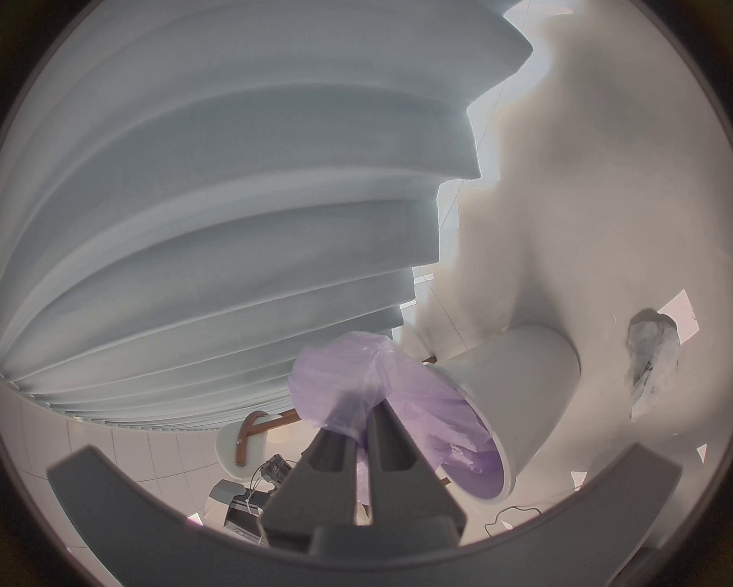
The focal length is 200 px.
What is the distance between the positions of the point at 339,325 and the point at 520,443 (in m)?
0.589

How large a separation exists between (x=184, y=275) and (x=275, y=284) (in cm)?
16.3

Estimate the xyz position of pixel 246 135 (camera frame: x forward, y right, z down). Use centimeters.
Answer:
(14.7, -11.9, -15.6)

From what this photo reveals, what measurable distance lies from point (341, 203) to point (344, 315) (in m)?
0.298

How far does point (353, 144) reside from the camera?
193 mm

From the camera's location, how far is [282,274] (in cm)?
32.9

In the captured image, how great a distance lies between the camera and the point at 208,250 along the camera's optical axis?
0.271 metres

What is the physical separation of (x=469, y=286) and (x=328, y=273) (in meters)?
0.309

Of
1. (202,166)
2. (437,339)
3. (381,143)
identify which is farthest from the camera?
(437,339)

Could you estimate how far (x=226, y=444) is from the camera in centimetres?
43.2

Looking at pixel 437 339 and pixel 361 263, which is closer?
pixel 361 263

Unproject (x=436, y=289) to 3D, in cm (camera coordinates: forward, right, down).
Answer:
(54.0, 19.9, -0.9)

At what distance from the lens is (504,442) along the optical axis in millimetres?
137

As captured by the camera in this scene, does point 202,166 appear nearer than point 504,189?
Yes

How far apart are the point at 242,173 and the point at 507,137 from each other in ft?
1.257

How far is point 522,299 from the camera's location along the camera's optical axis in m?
0.310

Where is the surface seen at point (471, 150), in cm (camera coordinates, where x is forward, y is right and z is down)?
(27.0, 18.1, -24.3)

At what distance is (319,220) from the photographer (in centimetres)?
33.2

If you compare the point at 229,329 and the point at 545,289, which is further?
the point at 229,329

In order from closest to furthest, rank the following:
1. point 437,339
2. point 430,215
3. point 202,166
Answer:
point 202,166
point 430,215
point 437,339

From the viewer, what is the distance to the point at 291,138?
0.165m

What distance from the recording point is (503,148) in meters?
0.243

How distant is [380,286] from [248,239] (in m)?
0.360
